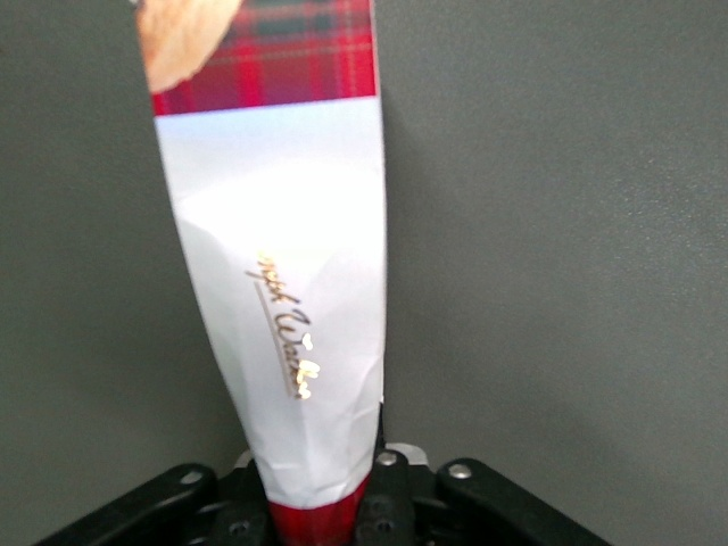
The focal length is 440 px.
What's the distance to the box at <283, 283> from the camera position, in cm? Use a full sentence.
The distance from the camera to the box at <283, 283> is 7.2 cm.
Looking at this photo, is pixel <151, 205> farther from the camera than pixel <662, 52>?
Yes
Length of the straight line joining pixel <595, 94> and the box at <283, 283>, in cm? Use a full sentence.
The Euclidean distance from pixel <595, 94> to the box at <283, 283> measures 10.5 cm.
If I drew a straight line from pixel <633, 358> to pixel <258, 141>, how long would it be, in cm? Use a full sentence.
A string stretched from pixel <633, 358> to pixel <258, 141> would measure 13.3 cm.
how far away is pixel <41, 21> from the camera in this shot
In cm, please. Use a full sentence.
The camera is separated from pixel <41, 21> by 12.6 cm.
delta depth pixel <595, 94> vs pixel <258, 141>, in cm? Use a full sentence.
The offset in depth of pixel <595, 94> relative to pixel <258, 141> is 5.4 cm.
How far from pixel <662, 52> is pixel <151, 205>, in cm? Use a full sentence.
The Euclidean distance from pixel <151, 205> to pixel <662, 52> measures 15.3 cm.
